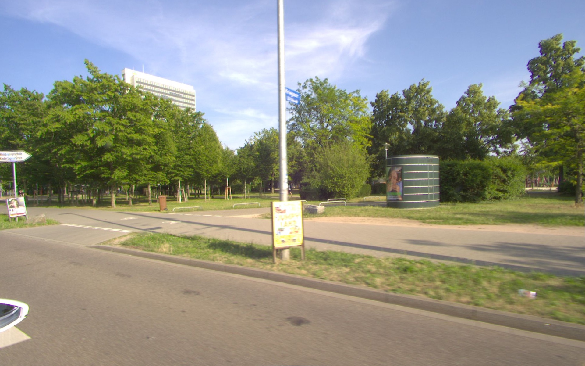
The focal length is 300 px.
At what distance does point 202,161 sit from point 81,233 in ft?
60.8

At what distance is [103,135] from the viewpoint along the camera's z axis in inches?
777

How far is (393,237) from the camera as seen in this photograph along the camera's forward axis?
8.00 meters

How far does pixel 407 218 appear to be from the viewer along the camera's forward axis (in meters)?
11.9

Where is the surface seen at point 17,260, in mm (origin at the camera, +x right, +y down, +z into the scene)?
(-6292, 1582, 6840)

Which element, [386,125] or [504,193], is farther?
[386,125]

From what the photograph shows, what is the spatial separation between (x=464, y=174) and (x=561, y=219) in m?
8.25

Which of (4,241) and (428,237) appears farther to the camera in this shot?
(4,241)

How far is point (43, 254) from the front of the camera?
24.3ft

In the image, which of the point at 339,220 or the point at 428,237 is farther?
the point at 339,220

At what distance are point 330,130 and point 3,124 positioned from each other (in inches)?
1322

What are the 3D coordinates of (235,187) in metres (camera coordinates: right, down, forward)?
(-12.12, -0.18, 62.81)

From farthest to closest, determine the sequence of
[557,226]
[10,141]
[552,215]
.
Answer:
[10,141]
[552,215]
[557,226]

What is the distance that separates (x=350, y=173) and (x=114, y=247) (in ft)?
64.9

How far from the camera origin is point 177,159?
2762cm

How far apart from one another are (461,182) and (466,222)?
9639 mm

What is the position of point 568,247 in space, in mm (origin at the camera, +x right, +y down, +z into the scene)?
(5944, 1218, 6462)

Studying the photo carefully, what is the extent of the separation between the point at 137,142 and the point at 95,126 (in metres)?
3.74

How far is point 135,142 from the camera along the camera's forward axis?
24186 mm

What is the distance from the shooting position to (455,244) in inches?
277

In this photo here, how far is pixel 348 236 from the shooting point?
331 inches

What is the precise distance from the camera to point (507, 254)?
606 cm

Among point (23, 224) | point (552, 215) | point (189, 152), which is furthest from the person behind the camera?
point (189, 152)
